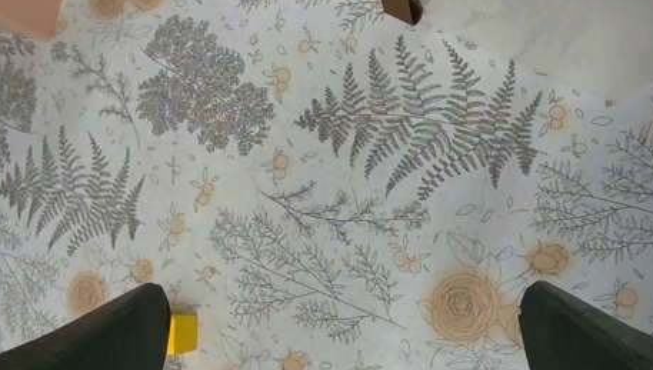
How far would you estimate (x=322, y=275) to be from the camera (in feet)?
1.31

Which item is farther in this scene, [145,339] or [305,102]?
[305,102]

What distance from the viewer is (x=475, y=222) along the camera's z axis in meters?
0.36

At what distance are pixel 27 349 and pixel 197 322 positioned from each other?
1.120 feet

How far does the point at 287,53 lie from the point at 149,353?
32.1 cm

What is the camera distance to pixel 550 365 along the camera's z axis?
125mm

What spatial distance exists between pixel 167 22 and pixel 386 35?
0.579ft

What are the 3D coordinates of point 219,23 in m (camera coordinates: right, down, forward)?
(-0.077, -0.116, 0.456)

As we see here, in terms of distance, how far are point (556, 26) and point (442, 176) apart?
0.13m

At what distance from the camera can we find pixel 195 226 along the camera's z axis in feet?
1.46

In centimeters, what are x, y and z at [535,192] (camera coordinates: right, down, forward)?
(12.0, 0.4, 35.1)

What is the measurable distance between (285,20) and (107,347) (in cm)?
35.1

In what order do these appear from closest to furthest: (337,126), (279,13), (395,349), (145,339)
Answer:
(145,339)
(395,349)
(337,126)
(279,13)

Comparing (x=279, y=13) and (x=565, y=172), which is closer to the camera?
(x=565, y=172)

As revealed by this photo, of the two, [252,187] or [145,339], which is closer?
[145,339]

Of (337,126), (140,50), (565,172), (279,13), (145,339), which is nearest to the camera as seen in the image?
(145,339)

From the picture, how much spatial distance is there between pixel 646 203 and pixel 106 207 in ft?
1.23

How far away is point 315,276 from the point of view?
15.77 inches

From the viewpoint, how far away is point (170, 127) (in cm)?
46.3

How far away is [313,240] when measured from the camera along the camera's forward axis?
40.4 centimetres

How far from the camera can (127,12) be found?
49.4 cm

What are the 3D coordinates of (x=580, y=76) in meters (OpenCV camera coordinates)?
(0.133, -0.056, 0.321)

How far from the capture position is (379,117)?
0.40 m
